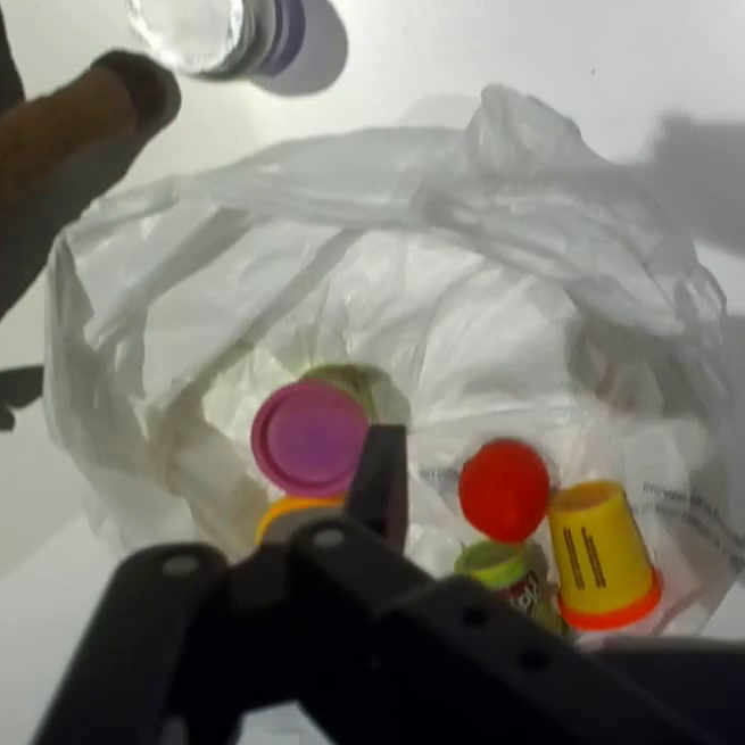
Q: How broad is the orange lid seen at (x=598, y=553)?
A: 4.3 centimeters
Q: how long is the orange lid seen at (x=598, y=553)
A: 6.9 centimeters
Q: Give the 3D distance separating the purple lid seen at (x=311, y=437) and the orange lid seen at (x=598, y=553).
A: 14.3 centimeters
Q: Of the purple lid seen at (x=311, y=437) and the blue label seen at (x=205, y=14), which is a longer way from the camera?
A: the purple lid
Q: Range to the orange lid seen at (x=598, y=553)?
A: 38.6 centimeters
